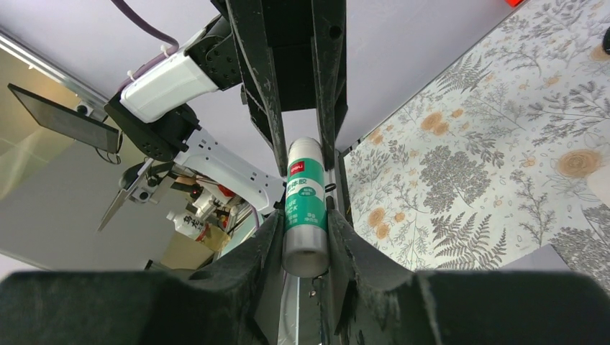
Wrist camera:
Prompt: need width of the glue stick at column 306, row 249
Say it as you would aloud.
Response: two centimetres

